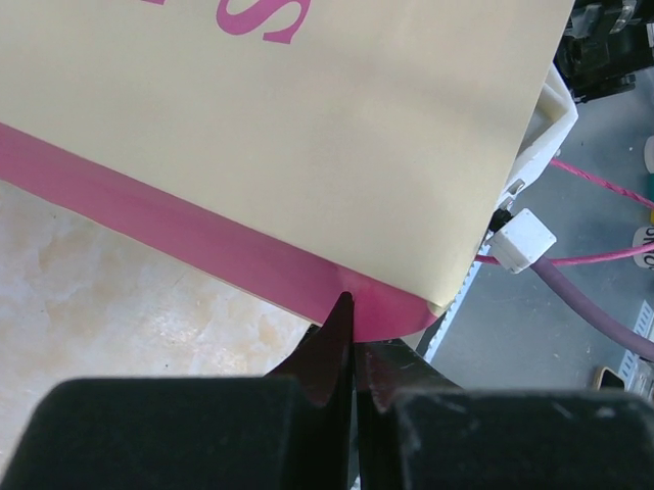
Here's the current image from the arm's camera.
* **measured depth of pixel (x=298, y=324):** 361 mm
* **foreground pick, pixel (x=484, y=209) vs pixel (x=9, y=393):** Pixel (x=484, y=209)
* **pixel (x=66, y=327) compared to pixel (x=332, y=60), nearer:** Pixel (x=332, y=60)
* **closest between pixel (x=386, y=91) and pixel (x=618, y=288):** Pixel (x=386, y=91)
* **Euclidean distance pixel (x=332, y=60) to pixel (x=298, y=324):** 277 mm
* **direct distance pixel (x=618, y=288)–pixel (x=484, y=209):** 640 mm
